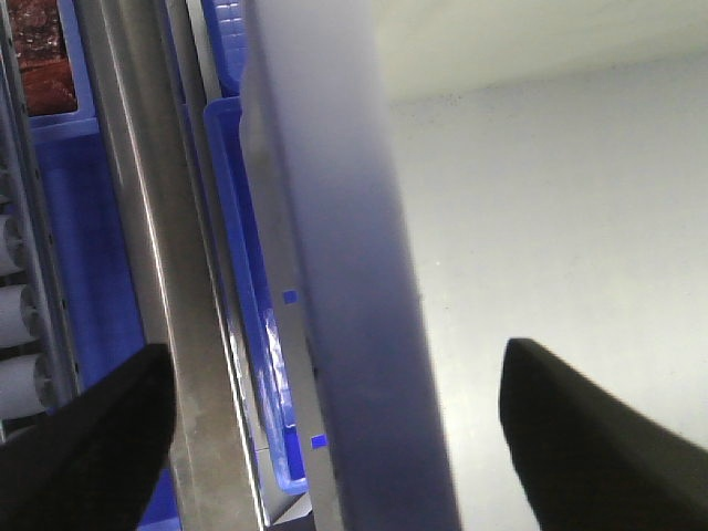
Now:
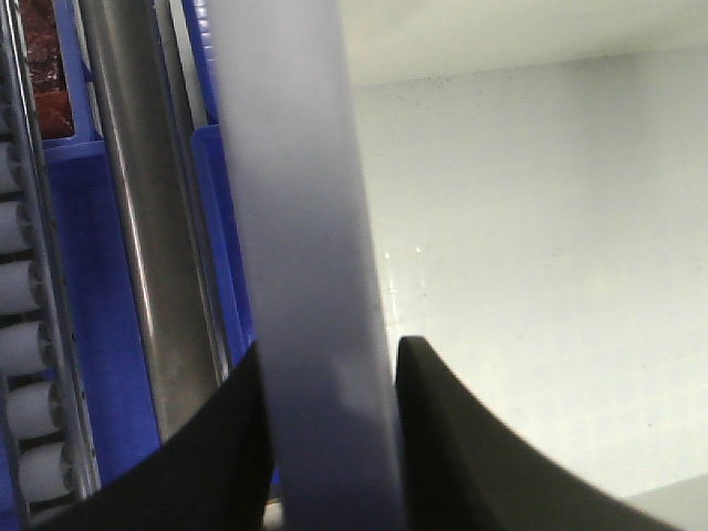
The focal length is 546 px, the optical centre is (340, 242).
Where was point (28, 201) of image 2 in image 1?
[18, 216]
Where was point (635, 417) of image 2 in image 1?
out of view
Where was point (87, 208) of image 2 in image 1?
[95, 186]
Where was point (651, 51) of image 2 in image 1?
out of view
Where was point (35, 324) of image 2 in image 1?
[32, 360]
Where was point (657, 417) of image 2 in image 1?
out of view
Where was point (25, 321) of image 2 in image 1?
[21, 355]
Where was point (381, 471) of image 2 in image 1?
moved
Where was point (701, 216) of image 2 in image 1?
out of view
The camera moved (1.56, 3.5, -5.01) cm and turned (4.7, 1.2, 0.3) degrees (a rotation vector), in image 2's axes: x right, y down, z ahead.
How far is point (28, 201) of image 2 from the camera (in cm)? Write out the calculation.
Match in image 1: (18, 216)
Lens distortion: small
Corrected for the turn = (18, 216) rotated by (-4.7, -1.2, -0.3) degrees = (3, 263)
Shift in y = 263 - 201 = 62 px
Pixels from centre = 263 - 242 = 21 px
Depth = (focal length * move down - pixels from centre * move ahead) / shift = (546 * 3.5 - 21 * (-5.01)) / 62 = (1911 - (-105.21)) / 62 = 2016.21 / 62 = 32.5 cm
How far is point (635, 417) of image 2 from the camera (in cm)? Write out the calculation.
Match in image 1: out of view, so can't triangulate
Depth by eye ≈ 29.1 cm
